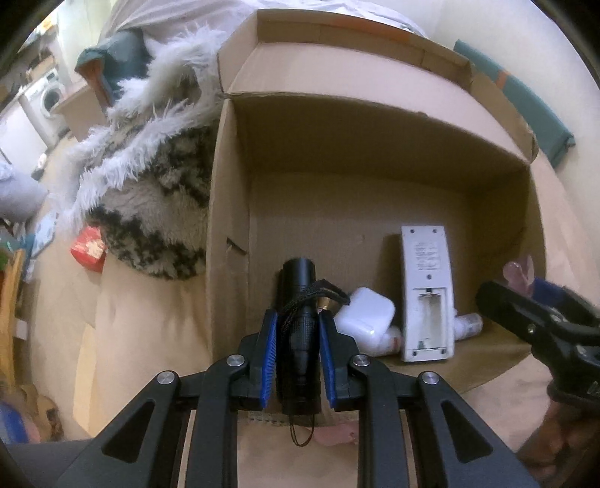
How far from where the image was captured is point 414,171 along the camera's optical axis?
197mm

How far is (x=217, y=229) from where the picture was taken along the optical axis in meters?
0.110

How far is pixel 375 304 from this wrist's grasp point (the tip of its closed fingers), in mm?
83

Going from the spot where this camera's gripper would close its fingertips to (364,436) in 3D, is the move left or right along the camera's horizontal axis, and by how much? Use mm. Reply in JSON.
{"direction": "right", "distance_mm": 19}

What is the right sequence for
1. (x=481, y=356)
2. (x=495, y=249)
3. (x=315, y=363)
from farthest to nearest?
(x=495, y=249)
(x=481, y=356)
(x=315, y=363)

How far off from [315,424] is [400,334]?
0.379 ft

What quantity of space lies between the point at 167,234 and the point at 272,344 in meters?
0.139

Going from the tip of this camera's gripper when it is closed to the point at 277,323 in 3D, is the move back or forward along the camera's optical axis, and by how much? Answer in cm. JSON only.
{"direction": "back", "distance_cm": 2.1}

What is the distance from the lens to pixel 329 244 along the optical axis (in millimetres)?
209

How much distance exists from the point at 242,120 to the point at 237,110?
1.1cm

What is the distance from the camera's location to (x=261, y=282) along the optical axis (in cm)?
20.0

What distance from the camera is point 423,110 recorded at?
0.392 ft

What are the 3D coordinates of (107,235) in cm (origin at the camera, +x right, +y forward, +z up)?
(-20.3, 18.4, 2.2)

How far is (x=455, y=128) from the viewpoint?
12.0cm

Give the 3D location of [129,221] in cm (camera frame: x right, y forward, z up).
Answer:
(-14.5, 16.0, 2.9)

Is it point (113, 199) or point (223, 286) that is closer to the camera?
point (223, 286)

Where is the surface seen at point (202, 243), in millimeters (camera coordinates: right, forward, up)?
(-80, 184, 10)

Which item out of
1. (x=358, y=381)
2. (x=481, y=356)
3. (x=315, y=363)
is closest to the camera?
(x=358, y=381)

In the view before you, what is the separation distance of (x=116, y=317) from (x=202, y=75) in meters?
0.251

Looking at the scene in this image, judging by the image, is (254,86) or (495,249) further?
(495,249)

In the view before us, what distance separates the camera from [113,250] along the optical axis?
0.635 ft

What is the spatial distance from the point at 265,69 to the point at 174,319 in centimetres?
22.8

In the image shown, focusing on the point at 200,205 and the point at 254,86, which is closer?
the point at 254,86

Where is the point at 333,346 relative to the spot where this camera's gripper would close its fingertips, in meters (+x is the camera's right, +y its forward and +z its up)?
(0.015, -0.043, -0.002)

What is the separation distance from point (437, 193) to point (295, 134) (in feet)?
0.587

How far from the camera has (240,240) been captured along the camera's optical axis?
16.6 centimetres

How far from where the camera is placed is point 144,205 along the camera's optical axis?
163mm
